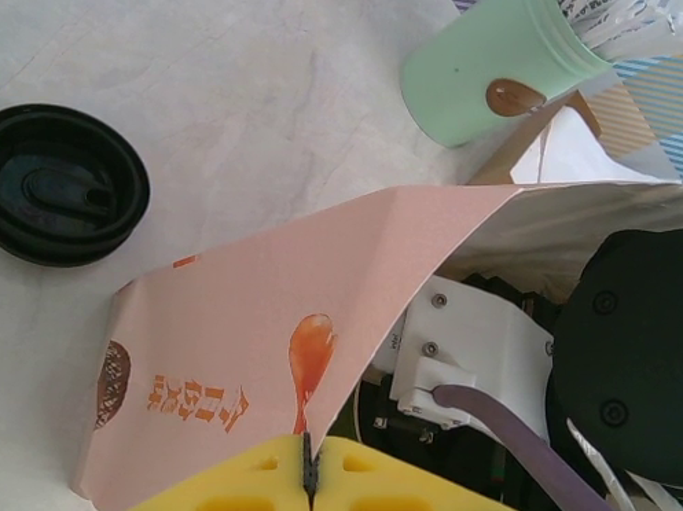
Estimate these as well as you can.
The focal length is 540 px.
**From where this photo was taken, how far away is pixel (x=202, y=485)?
[A] 4.8 cm [B] 10.6 cm [C] 15.7 cm [D] 7.1 cm**
[D] 7.1 cm

**What is the distance between the camera and pixel (x=392, y=33)?
[A] 53.3 cm [B] 87.0 cm [C] 20.0 cm [D] 32.6 cm**
[A] 53.3 cm

**Estimate the distance that separates pixel (x=320, y=92) and pixel (x=663, y=105).
[A] 43.4 cm [B] 172.5 cm [C] 344.0 cm [D] 86.5 cm**
[A] 43.4 cm

**Pixel (x=320, y=92) and pixel (x=656, y=109): which one is nearer to the camera?
[A] pixel (x=656, y=109) [B] pixel (x=320, y=92)**
[B] pixel (x=320, y=92)

